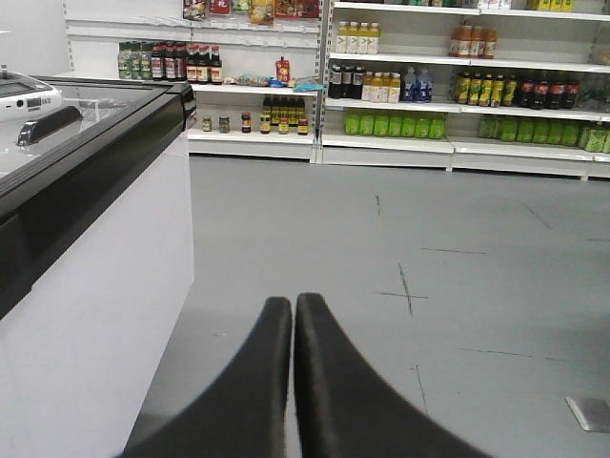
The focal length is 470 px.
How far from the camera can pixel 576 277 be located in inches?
77.61

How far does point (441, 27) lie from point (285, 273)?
2.217m

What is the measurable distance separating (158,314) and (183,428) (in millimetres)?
886

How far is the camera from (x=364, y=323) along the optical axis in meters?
1.616

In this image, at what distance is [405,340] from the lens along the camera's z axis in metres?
1.549

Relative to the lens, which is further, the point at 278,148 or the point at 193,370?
the point at 278,148

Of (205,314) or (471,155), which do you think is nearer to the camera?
(205,314)

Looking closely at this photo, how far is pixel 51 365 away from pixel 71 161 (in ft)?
0.725

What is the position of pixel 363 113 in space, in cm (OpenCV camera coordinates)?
(48.1, -66.3, 325.5)

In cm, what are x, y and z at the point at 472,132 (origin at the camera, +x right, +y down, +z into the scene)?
(129.8, -56.0, 344.4)

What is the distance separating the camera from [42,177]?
1.479 feet

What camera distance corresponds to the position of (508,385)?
1383 mm

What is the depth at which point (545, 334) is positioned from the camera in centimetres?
160.9

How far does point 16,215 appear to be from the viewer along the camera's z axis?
0.386 m

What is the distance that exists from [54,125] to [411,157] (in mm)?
2734

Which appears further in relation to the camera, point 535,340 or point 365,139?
point 365,139

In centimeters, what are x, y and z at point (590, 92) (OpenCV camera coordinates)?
(201.4, -79.5, 322.1)

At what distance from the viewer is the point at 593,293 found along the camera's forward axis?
6.119 feet

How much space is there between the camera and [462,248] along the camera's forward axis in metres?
2.157

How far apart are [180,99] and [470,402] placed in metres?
1.105

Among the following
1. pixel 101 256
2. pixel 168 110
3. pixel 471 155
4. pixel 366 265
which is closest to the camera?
pixel 101 256

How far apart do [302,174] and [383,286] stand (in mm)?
1306

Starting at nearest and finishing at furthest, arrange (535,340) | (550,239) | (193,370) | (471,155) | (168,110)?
(168,110)
(193,370)
(535,340)
(550,239)
(471,155)
